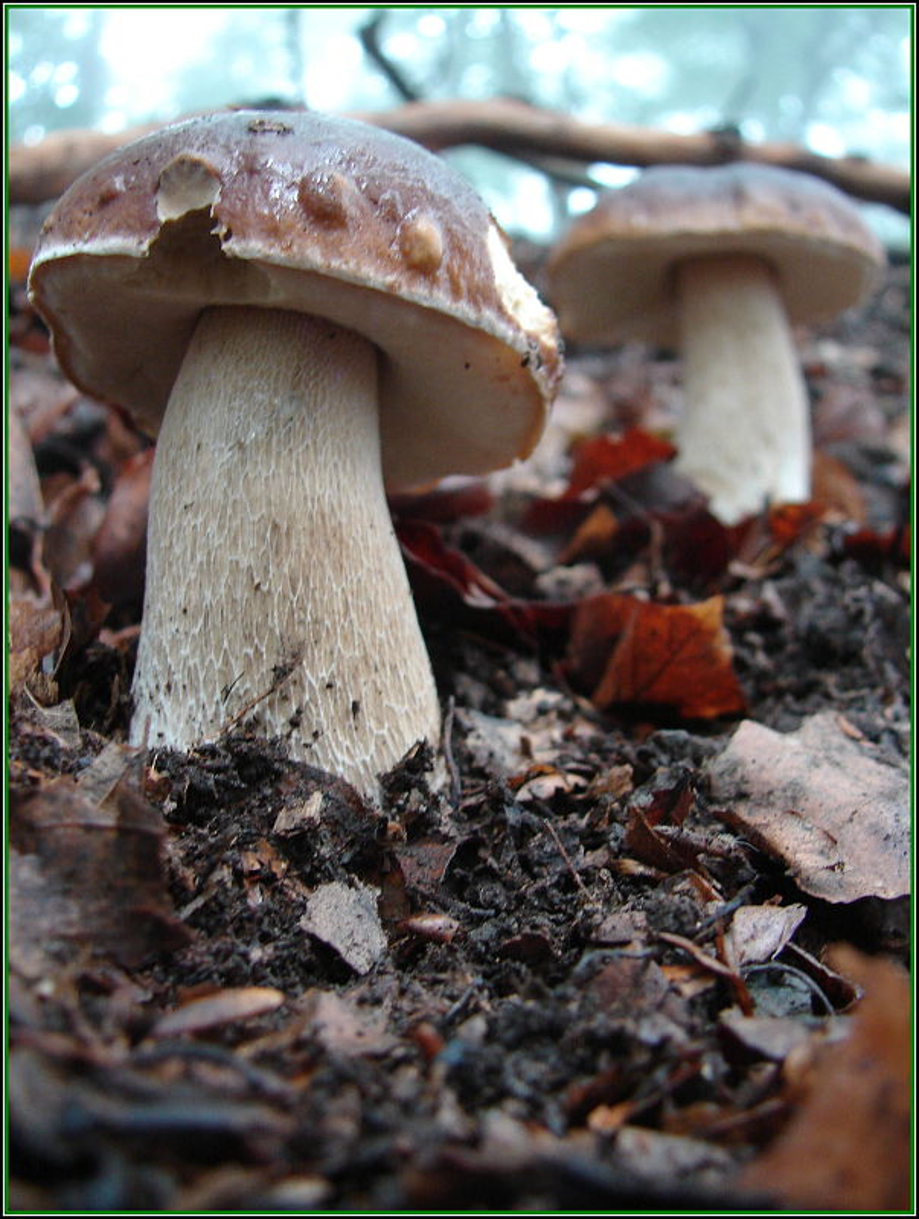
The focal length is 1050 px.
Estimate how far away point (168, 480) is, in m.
0.222
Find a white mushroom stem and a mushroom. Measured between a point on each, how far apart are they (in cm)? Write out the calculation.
White mushroom stem: pixel (278, 555), depth ≈ 21.3 cm
Mushroom: pixel (290, 409), depth ≈ 21.8 cm
Gap in the image plane ≈ 3.1 cm
Depth gap = 21.8 - 21.3 = 0.5 cm
Total distance = sqrt(gap in the image plane^2 + depth gap^2) = sqrt(3.1^2 + 0.5^2) = 3.1 cm
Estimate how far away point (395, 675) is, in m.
0.224
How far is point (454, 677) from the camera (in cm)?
26.7
